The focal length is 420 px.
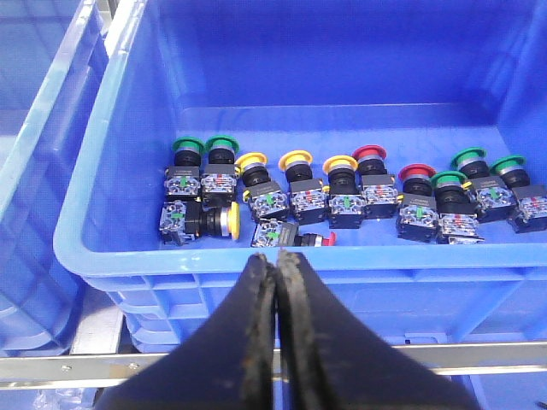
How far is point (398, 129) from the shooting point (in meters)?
0.53

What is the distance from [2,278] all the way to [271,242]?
21.0cm

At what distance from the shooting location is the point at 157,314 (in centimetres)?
29.5

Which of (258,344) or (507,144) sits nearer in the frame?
(258,344)

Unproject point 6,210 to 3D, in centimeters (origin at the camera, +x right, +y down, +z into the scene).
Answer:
(-16.9, 1.6, 26.7)

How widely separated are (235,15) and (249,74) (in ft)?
0.25

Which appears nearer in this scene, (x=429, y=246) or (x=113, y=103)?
(x=429, y=246)

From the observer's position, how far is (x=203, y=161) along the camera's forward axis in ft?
1.54

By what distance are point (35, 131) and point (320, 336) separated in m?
0.29

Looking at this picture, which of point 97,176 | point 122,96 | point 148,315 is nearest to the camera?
point 97,176

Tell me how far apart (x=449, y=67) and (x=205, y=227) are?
34.8 cm

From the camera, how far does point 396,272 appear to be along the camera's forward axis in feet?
0.84

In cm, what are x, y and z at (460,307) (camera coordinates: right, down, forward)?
(13.8, 9.1, 31.4)

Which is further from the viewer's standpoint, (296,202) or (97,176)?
(296,202)

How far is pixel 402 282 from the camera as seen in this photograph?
0.898 ft

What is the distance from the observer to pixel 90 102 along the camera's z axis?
1.230ft

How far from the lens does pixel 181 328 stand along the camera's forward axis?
319 mm

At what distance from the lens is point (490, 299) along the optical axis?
0.29 meters

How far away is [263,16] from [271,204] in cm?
20.1

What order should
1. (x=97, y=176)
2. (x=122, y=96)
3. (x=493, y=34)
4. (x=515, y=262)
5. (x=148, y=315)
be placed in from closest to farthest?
(x=515, y=262) → (x=97, y=176) → (x=148, y=315) → (x=122, y=96) → (x=493, y=34)

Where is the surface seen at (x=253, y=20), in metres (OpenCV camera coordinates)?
(-0.022, -0.177, 0.452)

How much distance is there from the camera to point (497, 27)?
1.535 ft

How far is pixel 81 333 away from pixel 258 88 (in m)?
0.33
